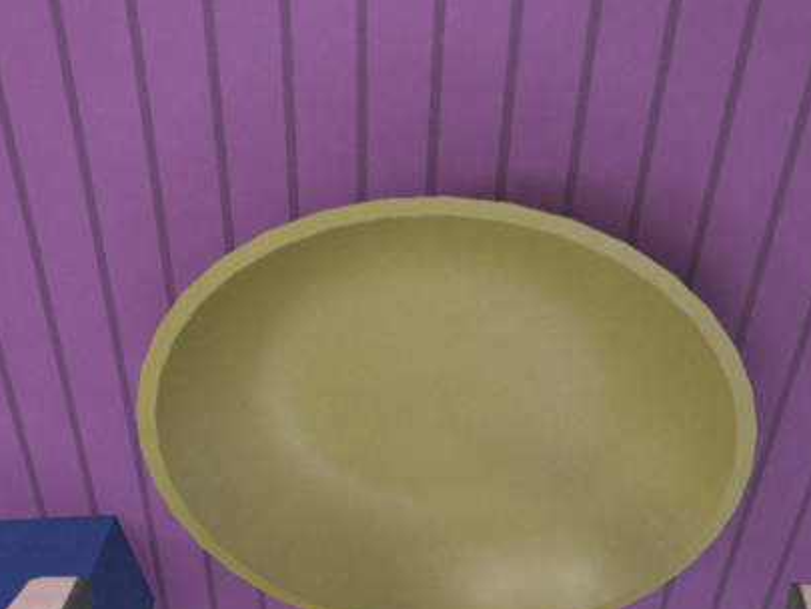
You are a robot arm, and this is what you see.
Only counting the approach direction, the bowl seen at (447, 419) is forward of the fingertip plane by 2.1 inches.
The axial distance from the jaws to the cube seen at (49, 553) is 1.9 inches.
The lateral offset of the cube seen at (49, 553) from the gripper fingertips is 3.2 inches to the left.
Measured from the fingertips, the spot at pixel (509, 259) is 2.1 inches away.
